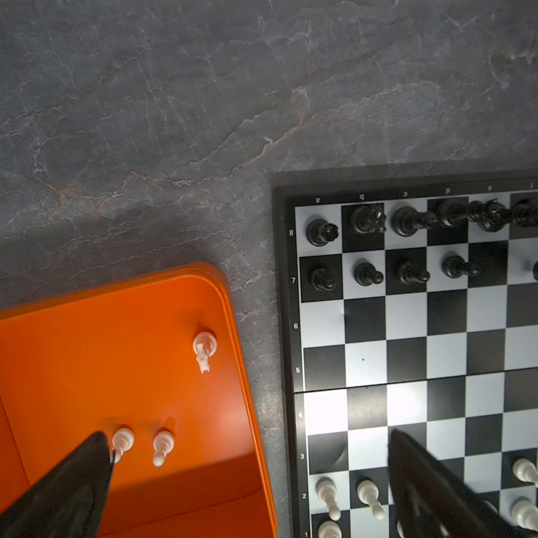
**Is a small leftward camera yaw a good way to centre the board at column 482, row 363?**
no

**If the gripper is at the image centre, which way, right or left, must it move in the image to reach the board at column 482, row 363?**
right

**Swinging the camera right or left: which one points it more away from the orange tray at column 45, row 372?**
right

